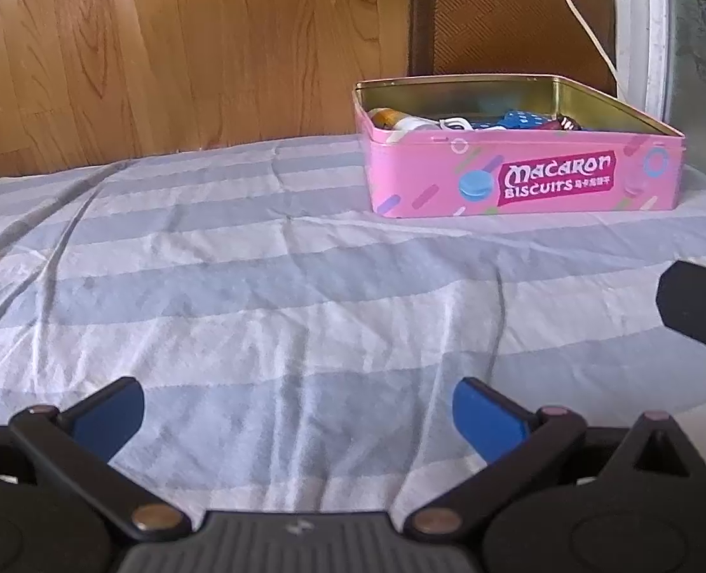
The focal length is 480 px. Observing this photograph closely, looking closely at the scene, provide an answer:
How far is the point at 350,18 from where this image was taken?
1.798ft

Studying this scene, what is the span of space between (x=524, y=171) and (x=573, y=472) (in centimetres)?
29.6

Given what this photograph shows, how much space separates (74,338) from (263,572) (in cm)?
24.9

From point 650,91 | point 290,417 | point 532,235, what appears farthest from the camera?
point 650,91

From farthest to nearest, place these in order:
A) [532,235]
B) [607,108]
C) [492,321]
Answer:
1. [607,108]
2. [532,235]
3. [492,321]

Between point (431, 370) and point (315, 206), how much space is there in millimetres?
204

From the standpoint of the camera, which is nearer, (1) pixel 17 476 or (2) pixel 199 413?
(1) pixel 17 476

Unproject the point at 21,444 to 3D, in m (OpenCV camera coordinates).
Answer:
(-0.060, 0.030, 0.068)

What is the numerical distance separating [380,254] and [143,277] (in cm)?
16.1

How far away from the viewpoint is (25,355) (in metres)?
0.23

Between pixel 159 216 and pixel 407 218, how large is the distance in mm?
214

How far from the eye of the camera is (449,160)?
332 mm

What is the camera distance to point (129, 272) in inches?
12.06

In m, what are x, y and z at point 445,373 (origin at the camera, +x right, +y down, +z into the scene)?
(0.044, 0.041, 0.218)

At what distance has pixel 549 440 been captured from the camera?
8.2 centimetres

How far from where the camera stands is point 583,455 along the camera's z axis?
0.08 metres

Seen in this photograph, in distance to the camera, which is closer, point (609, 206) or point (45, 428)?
point (45, 428)

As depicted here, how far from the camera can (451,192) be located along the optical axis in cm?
34.6

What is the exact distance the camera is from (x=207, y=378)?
0.22 metres

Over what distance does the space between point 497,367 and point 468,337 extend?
0.02 metres

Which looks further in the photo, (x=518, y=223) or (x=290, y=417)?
(x=518, y=223)

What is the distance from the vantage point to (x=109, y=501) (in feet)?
0.19

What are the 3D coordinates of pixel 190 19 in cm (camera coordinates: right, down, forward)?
(-19.6, -33.7, 49.8)
